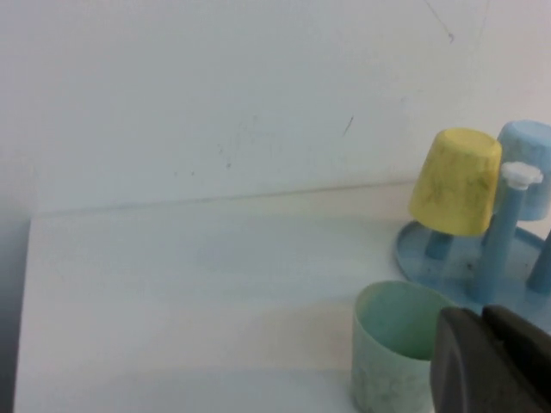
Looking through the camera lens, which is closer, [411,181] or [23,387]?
[23,387]

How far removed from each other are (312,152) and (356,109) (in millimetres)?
69

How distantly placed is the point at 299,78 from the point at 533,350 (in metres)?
0.48

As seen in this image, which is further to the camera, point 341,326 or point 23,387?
point 341,326

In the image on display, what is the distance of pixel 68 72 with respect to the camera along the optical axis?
463 millimetres

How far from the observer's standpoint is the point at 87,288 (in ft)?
1.50

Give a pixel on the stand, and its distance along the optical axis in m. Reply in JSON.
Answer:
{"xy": [430, 262], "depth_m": 0.537}

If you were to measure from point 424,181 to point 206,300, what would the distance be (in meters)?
0.23

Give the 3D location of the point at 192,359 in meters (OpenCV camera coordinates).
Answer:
(-0.062, 0.109, 0.404)

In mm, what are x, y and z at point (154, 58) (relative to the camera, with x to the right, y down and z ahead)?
(-108, -146, 480)

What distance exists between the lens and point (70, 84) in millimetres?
469

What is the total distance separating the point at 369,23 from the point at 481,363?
1.644ft

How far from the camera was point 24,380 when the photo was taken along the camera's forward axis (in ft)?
1.23

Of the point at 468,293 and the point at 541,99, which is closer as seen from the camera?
the point at 468,293

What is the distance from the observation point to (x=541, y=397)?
78mm

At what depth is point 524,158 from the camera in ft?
1.60

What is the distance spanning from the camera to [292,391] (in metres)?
0.39

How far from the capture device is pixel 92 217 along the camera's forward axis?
544 mm

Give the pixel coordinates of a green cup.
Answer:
[396,345]
